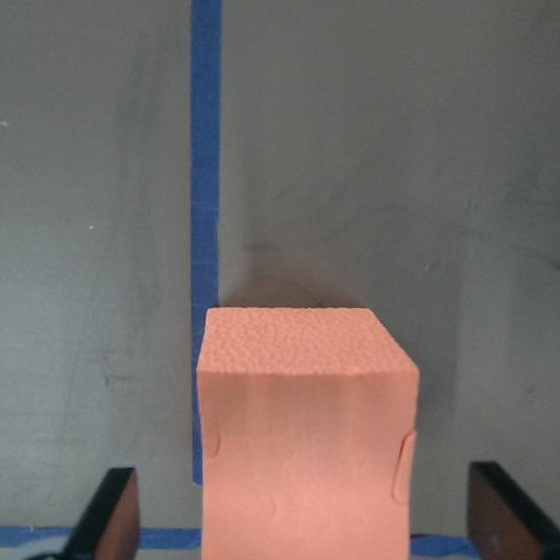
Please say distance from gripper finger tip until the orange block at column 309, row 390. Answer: 34 mm
